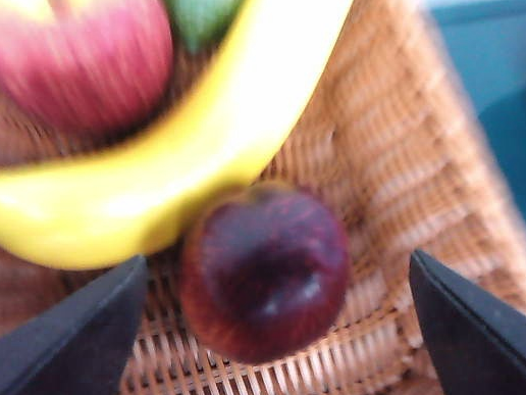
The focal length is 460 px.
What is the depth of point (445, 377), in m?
0.102
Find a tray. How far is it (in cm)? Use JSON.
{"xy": [516, 113], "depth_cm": 26.3}
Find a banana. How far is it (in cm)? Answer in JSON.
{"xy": [221, 102], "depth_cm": 18.3}
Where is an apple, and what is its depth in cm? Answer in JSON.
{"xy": [62, 21], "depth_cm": 16.0}
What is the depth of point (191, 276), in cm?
15.0
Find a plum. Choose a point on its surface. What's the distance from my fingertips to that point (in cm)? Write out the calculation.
Where the fingertips would meet: pixel (283, 265), depth ≈ 12.3 cm
Plum: pixel (263, 270), depth ≈ 14.1 cm
Forward = object depth − fingertip depth = 14.1 − 12.3 = 1.8 cm
Right of the fingertips ≈ -0.6 cm
Down from the fingertips ≈ 0.6 cm
Straight-line distance = √(forward² + right² + down²) = √(1.8² + (-0.6)² + 0.6²) = 2.0 cm
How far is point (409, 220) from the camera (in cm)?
19.2
